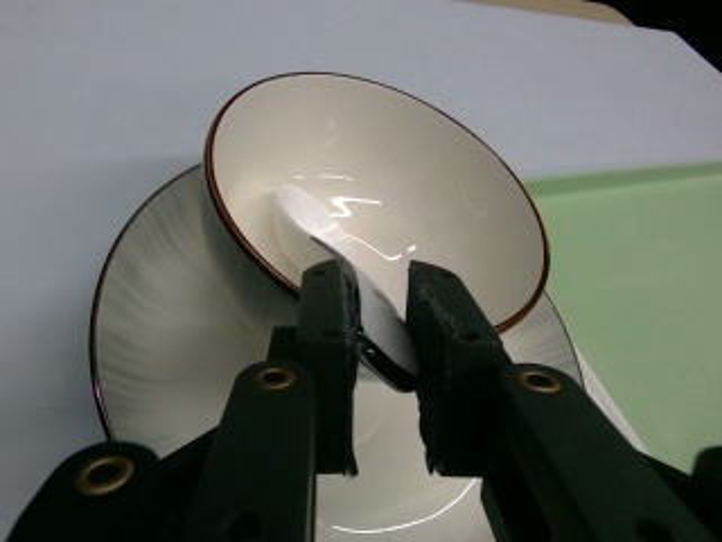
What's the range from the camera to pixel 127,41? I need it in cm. 26.8 centimeters
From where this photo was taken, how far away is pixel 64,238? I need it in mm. 184 millimeters
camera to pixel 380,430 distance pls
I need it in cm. 18.0 centimeters
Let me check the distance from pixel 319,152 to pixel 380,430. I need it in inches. 4.2 inches
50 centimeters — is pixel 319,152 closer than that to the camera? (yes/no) yes
